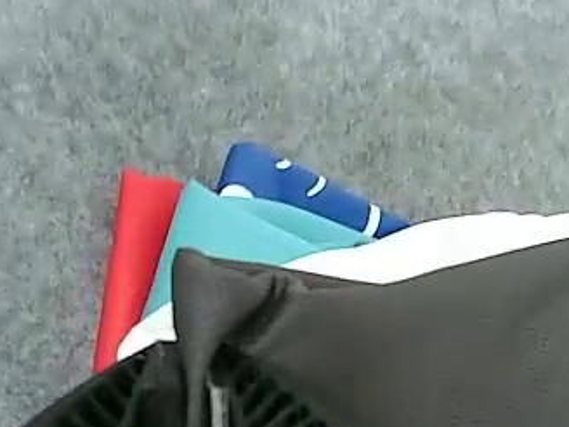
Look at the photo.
Report the depth value at point (25, 18). Measure in millimetres. A rough figure will do. Just the number. -> 303
how far apart point (332, 92) and point (297, 16)
Measure in millimetres. A rough figure will do. Just the number. -> 39
What is the depth value of point (332, 92), in millimetres? A rough figure will do. Just the number. -> 370
How far off is point (98, 214) from whoever took this picture, in millimetres? A rough figure will do. Just the number. -> 300
Tell me the distance from the viewpoint to point (75, 155). Measure in millimetres. A rough figure will do. Just the number. -> 301
What's the camera's distance to point (297, 16), in millimetres? A rough figure will do. Just the number. -> 369
dist point (75, 155) to point (531, 183), in millimetres? A rough figure will do. Just the number. -> 236
